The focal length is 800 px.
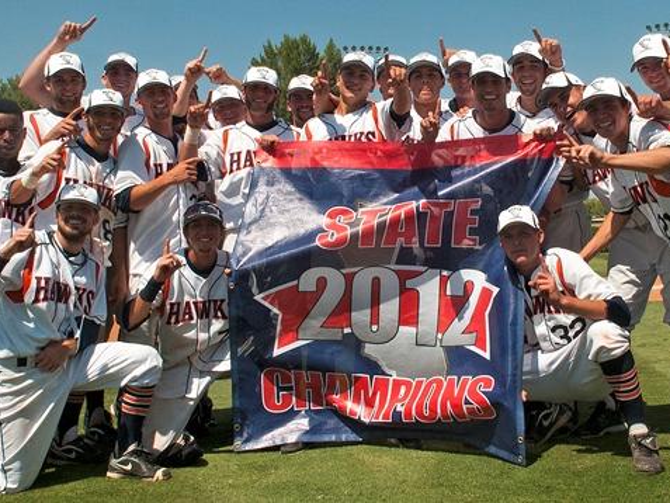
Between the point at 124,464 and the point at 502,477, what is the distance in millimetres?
2391

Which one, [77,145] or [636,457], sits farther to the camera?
[77,145]

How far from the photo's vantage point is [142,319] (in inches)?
221

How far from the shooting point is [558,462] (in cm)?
519

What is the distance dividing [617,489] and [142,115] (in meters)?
4.75

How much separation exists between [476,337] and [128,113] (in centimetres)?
331

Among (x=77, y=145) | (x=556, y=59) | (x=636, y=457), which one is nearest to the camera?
(x=636, y=457)

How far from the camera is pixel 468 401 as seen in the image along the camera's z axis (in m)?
5.43

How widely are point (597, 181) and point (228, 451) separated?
11.3 ft

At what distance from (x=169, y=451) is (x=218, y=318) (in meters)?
1.01

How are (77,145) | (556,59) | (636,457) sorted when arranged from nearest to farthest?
1. (636,457)
2. (77,145)
3. (556,59)

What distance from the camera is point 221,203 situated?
634 centimetres

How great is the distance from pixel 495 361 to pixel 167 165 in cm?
286

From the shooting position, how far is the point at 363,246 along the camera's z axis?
5760mm

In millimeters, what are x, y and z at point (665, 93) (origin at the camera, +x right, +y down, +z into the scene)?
(2255, -1080, 5537)

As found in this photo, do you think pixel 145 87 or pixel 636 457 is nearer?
pixel 636 457

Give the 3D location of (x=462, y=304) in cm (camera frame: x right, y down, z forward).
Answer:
(89, 37, 558)

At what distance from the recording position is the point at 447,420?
549cm

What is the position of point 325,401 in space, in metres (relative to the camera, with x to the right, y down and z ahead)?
(-0.07, 1.08, 5.76)

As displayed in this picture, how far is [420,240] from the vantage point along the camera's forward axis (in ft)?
18.7

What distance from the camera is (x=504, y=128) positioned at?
6.03 metres

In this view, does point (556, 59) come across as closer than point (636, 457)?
No

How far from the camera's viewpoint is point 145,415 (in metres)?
5.43
